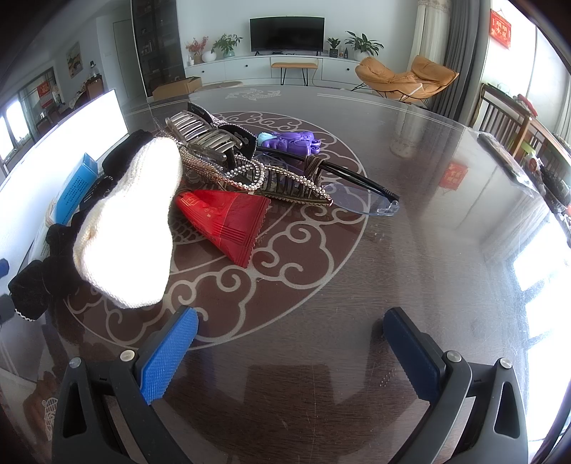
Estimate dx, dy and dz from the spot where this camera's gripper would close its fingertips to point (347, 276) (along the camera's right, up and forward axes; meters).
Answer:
(0.035, 0.017, 0.001)

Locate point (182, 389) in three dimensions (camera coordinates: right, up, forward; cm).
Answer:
(-5.7, -7.7, 8.9)

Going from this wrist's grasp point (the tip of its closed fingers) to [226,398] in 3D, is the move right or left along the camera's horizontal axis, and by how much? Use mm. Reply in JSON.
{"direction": "left", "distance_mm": 33}

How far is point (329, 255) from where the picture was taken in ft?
0.457

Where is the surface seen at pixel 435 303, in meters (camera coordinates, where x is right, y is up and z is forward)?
(0.095, -0.038, 0.117)

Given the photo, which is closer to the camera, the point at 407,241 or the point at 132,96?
the point at 407,241

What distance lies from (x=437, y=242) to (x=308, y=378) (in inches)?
5.42

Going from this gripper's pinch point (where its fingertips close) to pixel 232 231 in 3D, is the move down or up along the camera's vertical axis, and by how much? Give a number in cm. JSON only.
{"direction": "up", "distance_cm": 4.4}

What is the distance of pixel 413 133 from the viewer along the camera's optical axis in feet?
0.879

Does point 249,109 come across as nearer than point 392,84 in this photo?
Yes

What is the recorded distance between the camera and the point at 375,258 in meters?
0.138

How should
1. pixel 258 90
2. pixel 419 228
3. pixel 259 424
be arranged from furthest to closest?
1. pixel 258 90
2. pixel 419 228
3. pixel 259 424

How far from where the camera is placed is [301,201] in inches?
6.02

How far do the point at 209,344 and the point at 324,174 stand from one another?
6.41 inches

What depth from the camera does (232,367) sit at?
9.9cm

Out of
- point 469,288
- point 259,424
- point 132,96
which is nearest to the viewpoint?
point 259,424

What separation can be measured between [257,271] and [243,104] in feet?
1.067

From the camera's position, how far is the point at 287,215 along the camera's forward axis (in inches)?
6.28

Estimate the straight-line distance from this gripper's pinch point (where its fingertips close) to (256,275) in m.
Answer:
0.027

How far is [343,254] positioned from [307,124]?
202 millimetres

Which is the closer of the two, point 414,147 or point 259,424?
point 259,424

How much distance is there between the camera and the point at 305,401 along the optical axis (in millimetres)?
89

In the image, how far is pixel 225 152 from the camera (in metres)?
0.127

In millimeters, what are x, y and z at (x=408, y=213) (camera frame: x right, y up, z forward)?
(100, 26, 163)

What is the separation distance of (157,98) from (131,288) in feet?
10.877

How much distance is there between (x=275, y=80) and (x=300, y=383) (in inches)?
114.09

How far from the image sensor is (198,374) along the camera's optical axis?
0.312ft
